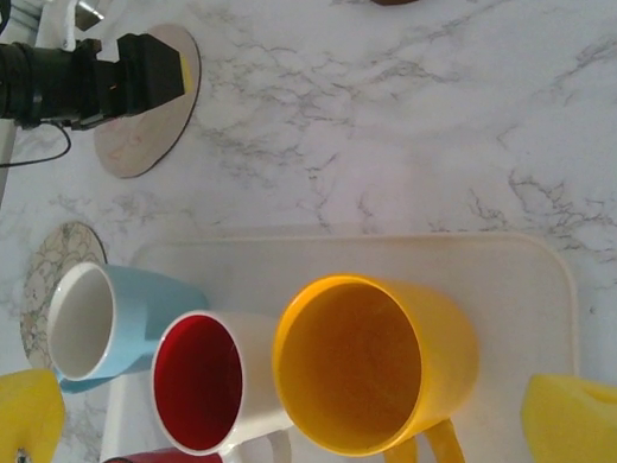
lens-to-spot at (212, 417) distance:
33 centimetres.
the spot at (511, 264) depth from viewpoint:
28 centimetres.
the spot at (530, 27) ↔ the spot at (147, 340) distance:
33 centimetres.
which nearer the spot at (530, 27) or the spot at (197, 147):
The spot at (530, 27).
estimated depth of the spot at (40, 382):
9 centimetres.
